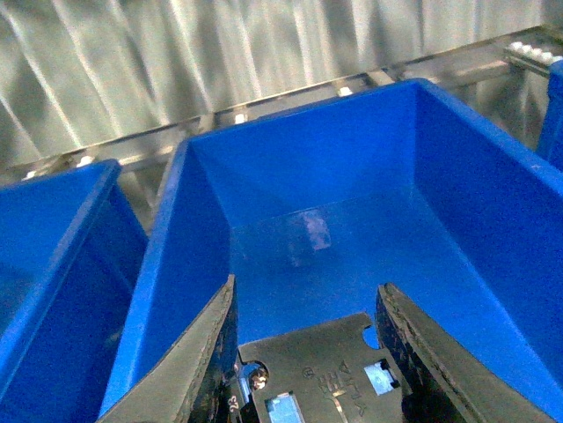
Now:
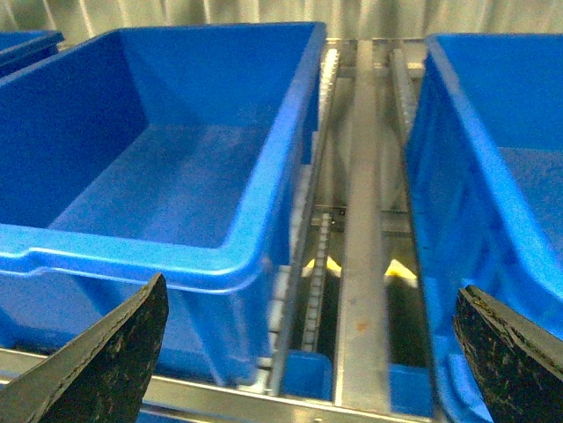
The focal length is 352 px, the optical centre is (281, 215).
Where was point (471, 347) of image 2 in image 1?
on the gripper
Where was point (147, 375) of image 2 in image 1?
on the gripper
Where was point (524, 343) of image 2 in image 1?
on the gripper
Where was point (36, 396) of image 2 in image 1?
on the gripper
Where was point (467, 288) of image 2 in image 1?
on the gripper
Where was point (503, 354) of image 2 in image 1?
on the gripper
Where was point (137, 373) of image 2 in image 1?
on the gripper
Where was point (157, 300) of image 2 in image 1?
on the gripper
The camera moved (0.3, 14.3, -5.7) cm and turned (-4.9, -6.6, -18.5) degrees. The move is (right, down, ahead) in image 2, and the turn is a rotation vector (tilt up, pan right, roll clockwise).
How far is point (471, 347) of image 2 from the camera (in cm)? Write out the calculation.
In image 1: it moves with the camera, so can't triangulate
Estimated depth ≈ 9.1 cm
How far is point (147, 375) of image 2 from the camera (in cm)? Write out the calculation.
In image 1: it moves with the camera, so can't triangulate
Estimated depth ≈ 8.7 cm
